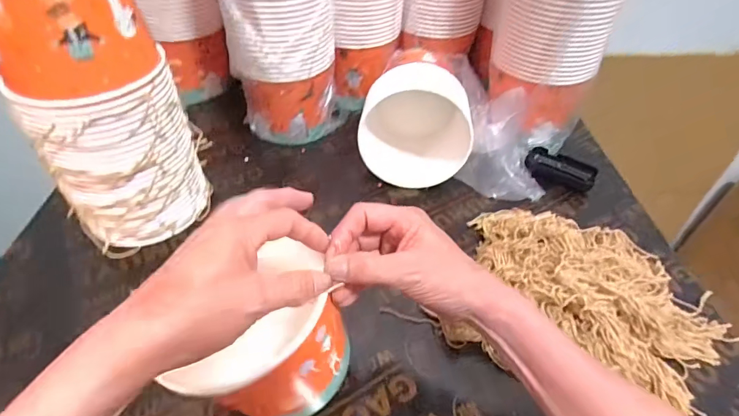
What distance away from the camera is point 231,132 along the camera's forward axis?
2.615 ft

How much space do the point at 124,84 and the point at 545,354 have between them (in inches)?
18.71

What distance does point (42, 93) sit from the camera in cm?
40.1

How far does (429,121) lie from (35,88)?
21.03 inches

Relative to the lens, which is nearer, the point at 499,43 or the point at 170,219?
the point at 170,219

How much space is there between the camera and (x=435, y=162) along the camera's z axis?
2.053 ft

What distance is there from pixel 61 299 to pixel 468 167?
568 mm

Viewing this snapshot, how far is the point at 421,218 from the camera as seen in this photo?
0.352m

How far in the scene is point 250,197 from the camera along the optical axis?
0.327m

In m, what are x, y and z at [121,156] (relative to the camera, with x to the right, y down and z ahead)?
(-0.282, -0.058, 0.470)

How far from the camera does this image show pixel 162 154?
0.508m

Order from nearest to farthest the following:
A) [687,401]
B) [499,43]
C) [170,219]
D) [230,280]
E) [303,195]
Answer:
[230,280] < [303,195] < [687,401] < [170,219] < [499,43]

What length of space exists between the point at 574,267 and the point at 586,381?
185mm

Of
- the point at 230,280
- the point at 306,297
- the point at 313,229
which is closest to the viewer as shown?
the point at 230,280

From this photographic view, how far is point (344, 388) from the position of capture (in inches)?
16.89

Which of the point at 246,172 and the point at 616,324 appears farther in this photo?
the point at 246,172

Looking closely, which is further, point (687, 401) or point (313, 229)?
point (687, 401)

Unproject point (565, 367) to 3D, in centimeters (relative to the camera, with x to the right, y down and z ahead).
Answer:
(15.2, 12.3, 32.1)

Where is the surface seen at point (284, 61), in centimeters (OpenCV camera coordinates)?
(-12.3, -21.1, 59.8)

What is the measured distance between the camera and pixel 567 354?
322mm

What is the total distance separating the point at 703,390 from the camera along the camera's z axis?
43.3 centimetres

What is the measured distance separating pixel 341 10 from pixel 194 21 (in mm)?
266

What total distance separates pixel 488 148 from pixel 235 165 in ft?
1.319
